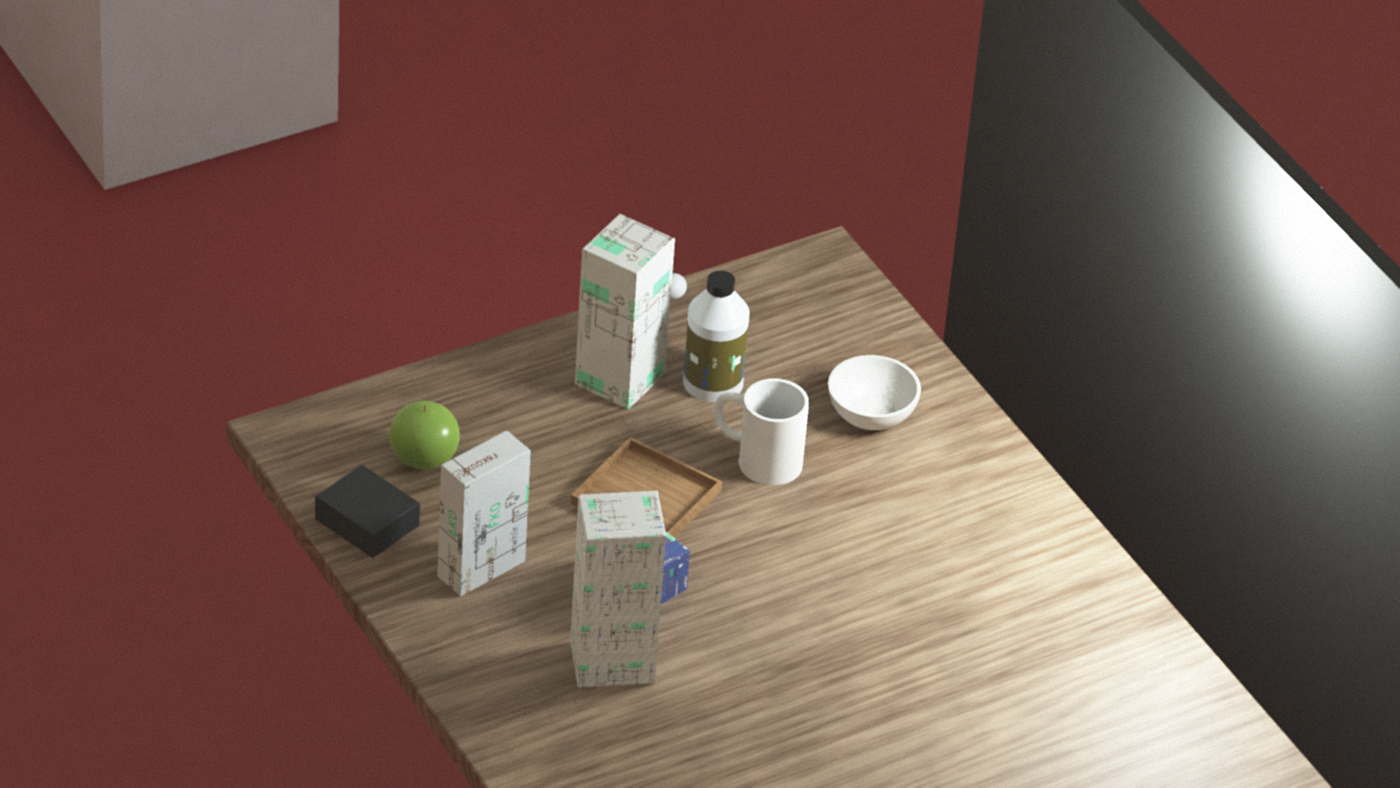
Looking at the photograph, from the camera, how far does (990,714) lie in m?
5.151

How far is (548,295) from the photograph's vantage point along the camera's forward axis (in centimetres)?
696.4

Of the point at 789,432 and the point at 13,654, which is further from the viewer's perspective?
the point at 13,654

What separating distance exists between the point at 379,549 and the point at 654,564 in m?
0.366

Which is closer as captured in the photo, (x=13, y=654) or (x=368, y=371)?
(x=13, y=654)

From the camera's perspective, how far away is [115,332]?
22.488ft

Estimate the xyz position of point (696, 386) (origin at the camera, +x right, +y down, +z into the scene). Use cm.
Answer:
(-0.4, -0.8, 547.6)

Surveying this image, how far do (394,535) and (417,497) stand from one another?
0.076m

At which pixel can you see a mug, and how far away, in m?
[768,430], 5.338 m

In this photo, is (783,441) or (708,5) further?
(708,5)

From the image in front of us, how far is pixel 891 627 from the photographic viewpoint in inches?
206.21

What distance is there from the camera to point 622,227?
17.693ft

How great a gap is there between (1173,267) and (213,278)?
6.322 ft

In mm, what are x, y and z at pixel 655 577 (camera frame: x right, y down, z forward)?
(-44, 183, 5056)

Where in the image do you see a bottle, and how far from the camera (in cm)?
[716,339], 542.3 cm

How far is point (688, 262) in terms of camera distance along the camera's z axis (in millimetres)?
7034

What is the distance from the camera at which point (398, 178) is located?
280.86 inches

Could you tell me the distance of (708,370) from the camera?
5.453 metres

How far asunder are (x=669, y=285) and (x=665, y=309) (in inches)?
1.22
